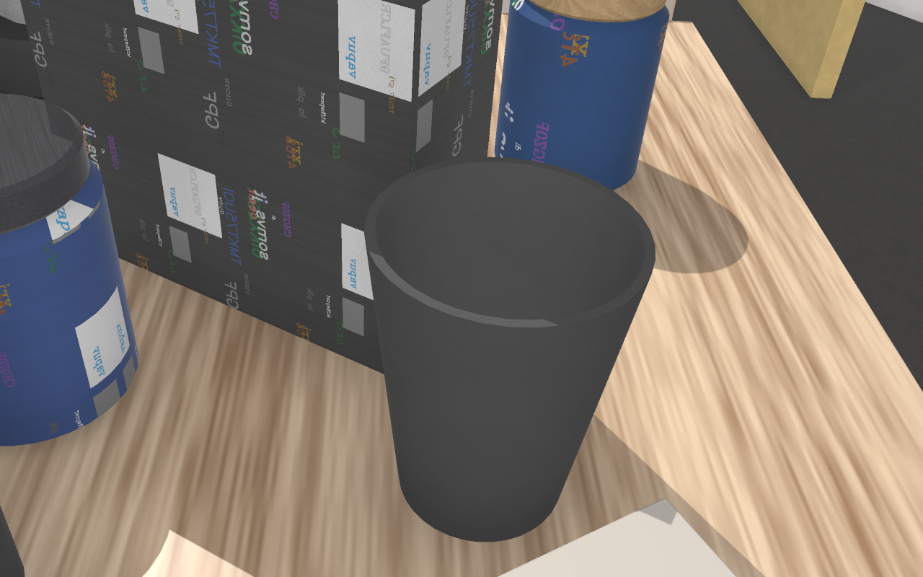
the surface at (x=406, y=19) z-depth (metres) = 0.269
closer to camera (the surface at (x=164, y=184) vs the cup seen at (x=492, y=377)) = cup seen at (x=492, y=377)
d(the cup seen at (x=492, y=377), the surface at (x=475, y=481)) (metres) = 0.050
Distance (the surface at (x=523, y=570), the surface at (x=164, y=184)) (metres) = 0.227
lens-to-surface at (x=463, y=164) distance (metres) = 0.289
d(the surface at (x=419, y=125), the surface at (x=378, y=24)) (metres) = 0.035
